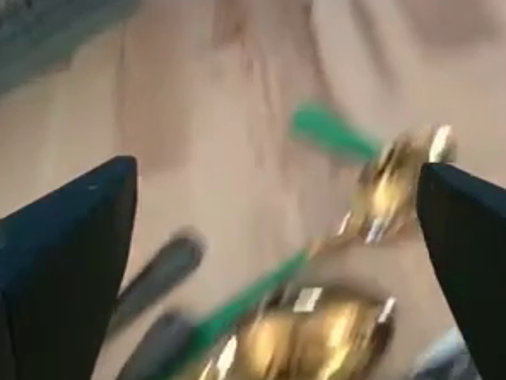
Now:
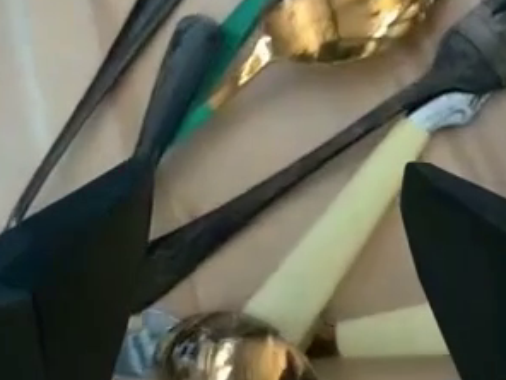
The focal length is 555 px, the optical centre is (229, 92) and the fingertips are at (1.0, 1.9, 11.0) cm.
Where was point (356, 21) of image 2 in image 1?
[309, 362]
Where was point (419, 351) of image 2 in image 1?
out of view
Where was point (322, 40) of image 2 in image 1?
[276, 370]
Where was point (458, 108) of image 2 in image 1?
out of view
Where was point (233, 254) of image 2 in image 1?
out of view
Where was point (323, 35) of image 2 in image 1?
[279, 366]
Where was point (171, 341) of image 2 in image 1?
out of view
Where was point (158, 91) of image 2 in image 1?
[133, 362]
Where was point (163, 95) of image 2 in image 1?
[136, 368]
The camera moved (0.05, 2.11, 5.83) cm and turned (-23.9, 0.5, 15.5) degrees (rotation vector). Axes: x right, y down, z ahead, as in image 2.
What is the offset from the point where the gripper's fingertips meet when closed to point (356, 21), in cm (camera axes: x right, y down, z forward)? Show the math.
In image 1: (309, 362)
Lens distortion: small
Corrected for the turn = (309, 362) rotated by (23.9, -0.5, -15.5) degrees = (330, 87)
Parallax in y = 87 - 21 = 66 px
Pixels from centre = 87 - 92 = -5 px
Depth = (focal length * move down - pixels from centre * move ahead) / parallax = (555 * 2.11 - (-5) * 5.83) / 66 = (1171.05 - (-29.15)) / 66 = 1200.2 / 66 = 18.2 cm
Right of the camera = (x - centre x) * depth / focal length = (356 - 229) * 18.2 / 555 = 4.2 cm
Down from the camera = (y - centre y) * depth / focal length = (21 - 92) * 18.2 / 555 = -2.3 cm
From the fingertips = (right, down, depth) - fingertips = (4.2, -2.3, 18.2) - (1.0, 1.9, 11.0) = (3.2, -4.2, 7.2) cm
Between the fingers? no
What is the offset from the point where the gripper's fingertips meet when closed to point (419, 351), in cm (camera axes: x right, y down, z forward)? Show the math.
In image 1: out of view, so can't triangulate
Estimated depth ~ 15.8 cm
Right of the camera = (x - centre x) * depth / focal length = (419 - 229) * 15.8 / 555 = 5.4 cm
Down from the camera = (y - centre y) * depth / focal length = (351 - 92) * 15.8 / 555 = 7.4 cm
From the fingertips = (right, down, depth) - fingertips = (5.4, 7.4, 15.8) - (1.0, 1.9, 11.0) = (4.4, 5.5, 4.8) cm
Between the fingers? no
